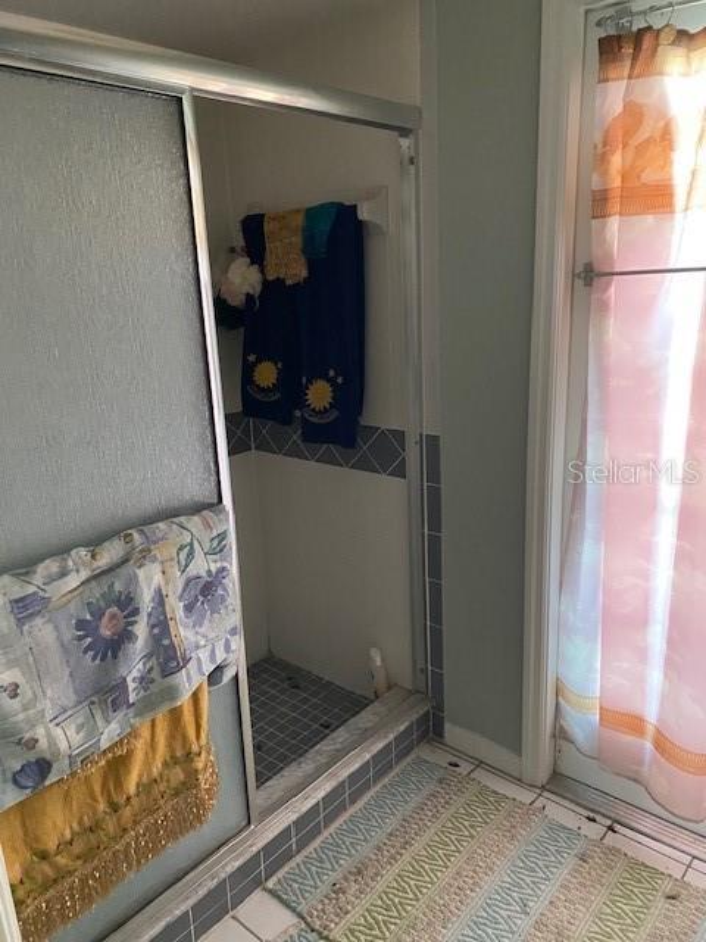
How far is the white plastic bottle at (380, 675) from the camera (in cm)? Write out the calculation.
Edge pixels: (373, 647), (380, 697)
Real span ≈ 15.8 cm
Span in pixels = √((380 − 373)² + (697 − 647)²) = 50 px
Focal length ≈ 730 px
Depth = focal length × real span ÷ span in pixels = 730 × 15.8 ÷ 50 = 230.7 cm
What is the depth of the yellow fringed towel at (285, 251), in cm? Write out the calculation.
Edge pixels: (286, 210), (286, 285)
Real span ≈ 21.6 cm
Span in pixels = 285 − 210 = 75 px
Depth = focal length × real span ÷ span in pixels = 730 × 21.6 ÷ 75 = 210.2 cm
